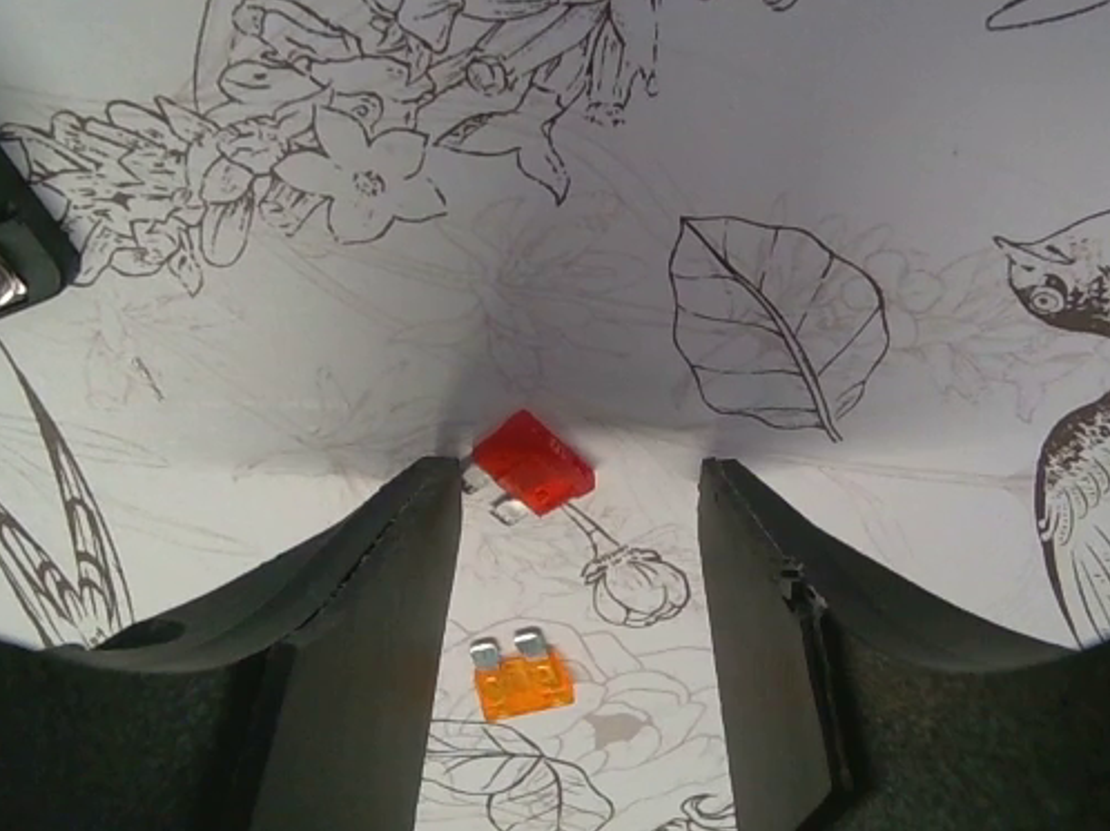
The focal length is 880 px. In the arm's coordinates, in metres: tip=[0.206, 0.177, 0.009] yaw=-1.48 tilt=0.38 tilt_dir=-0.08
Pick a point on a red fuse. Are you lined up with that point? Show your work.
Red fuse: pixel (524, 457)
Where the gripper would land: (559, 475)
Error right in the image ≈ -0.006 m
Error up in the image ≈ 0.004 m
Image right, in the arm's axes = (cos(yaw), sin(yaw)) = (cos(-1.48), sin(-1.48)) = (0.091, -0.996)
Image up, in the arm's axes = (-sin(yaw), cos(yaw)) = (0.996, 0.091)
Move = error right × image right + error up × image up = -0.006 × (0.091, -0.996) + 0.004 × (0.996, 0.091) = (0.003, 0.006) m
Target = tip + move = (0.206, 0.177) + (0.003, 0.006) = (0.209, 0.183) m
Distance to move = √(0.003² + 0.006²) = 0.007 m
Lined up (within 0.02 m)? 0.007 < 0.02, so yes
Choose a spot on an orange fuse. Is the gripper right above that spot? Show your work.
Orange fuse: pixel (529, 680)
Where the gripper would land: (559, 475)
Error right in the image ≈ -0.007 m
Error up in the image ≈ -0.052 m
Image right, in the arm's axes = (cos(yaw), sin(yaw)) = (cos(-1.48), sin(-1.48)) = (0.091, -0.996)
Image up, in the arm's axes = (-sin(yaw), cos(yaw)) = (0.996, 0.091)
Move = error right × image right + error up × image up = -0.007 × (0.091, -0.996) + (-0.052) × (0.996, 0.091) = (-0.052, 0.002) m
Target = tip + move = (0.206, 0.177) + (-0.052, 0.002) = (0.154, 0.179) m
Distance to move = √((-0.052)² + 0.002²) = 0.052 m
Lined up (within 0.02 m)? 0.052 ≥ 0.02, so no
